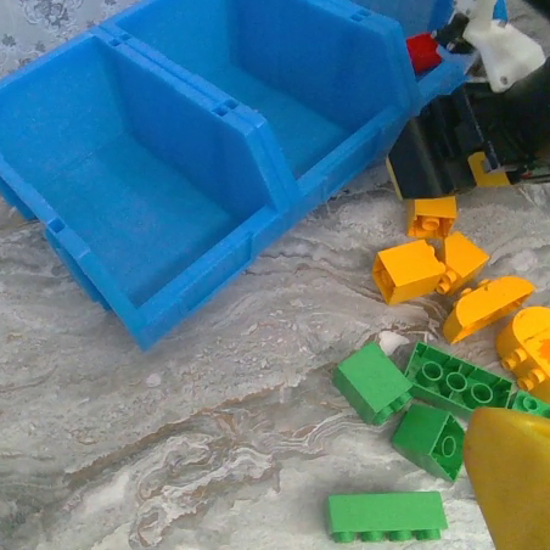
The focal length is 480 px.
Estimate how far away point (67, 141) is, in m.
0.46
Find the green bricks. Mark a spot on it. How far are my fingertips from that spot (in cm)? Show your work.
Where the fingertips would meet: at (223, 438), depth ≈ 9.3 cm
Green bricks: at (387, 517), depth ≈ 26.7 cm
Ahead = object depth - fingertip depth = 26.7 - 9.3 = 17.4 cm
Right of the fingertips ≈ 9.5 cm
Down from the fingertips ≈ 11.1 cm
Straight-line distance = sqrt(ahead^2 + right^2 + down^2) = sqrt(17.4^2 + 9.5^2 + 11.1^2) = 22.7 cm
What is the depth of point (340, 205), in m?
0.43
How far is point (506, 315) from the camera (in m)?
0.35
